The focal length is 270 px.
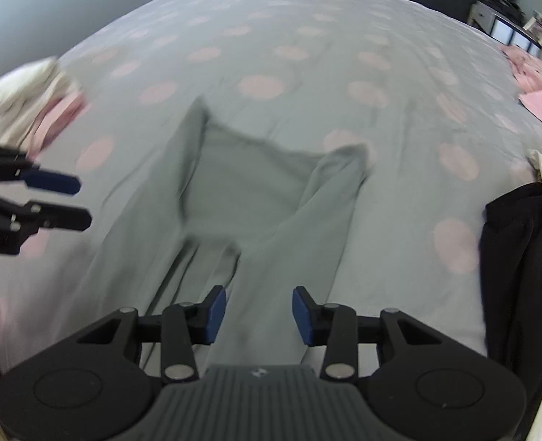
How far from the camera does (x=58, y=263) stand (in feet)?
0.85

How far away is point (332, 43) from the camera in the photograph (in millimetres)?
513

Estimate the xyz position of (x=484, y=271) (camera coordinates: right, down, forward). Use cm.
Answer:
(24.8, 5.6, 24.1)

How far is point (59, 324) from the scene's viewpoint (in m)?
0.22

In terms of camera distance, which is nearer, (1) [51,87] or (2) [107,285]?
(2) [107,285]

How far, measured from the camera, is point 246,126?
359mm

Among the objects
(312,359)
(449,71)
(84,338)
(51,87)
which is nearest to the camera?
(84,338)

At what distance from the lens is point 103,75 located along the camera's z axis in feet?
1.58

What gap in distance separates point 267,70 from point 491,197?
42.2 cm

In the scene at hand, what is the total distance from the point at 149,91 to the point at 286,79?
0.802 feet

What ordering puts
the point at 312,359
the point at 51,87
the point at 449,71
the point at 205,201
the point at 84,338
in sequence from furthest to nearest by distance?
1. the point at 449,71
2. the point at 51,87
3. the point at 205,201
4. the point at 312,359
5. the point at 84,338

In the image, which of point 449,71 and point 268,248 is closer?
point 268,248

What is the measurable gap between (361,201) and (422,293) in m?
0.12

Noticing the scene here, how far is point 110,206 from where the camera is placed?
29.6 cm

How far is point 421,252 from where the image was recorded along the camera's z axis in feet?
0.86

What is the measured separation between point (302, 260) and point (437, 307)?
0.15m

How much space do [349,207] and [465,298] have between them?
6.60 inches

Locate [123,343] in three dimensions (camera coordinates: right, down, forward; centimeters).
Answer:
(-3.9, 3.3, 6.0)

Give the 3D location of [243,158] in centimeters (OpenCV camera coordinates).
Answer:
(-3.4, -7.6, 32.8)

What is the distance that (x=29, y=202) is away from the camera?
0.422 feet

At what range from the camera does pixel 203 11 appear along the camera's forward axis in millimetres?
677

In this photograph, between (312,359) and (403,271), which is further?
(403,271)

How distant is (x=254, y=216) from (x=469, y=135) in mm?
398
